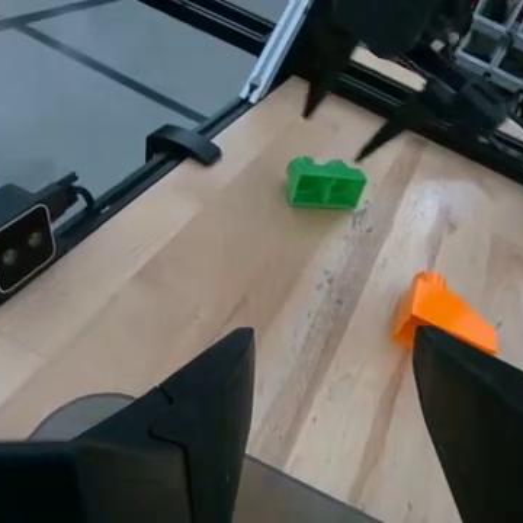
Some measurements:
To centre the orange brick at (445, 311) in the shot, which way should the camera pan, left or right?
right
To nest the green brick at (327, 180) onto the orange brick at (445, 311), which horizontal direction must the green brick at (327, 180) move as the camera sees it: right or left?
right
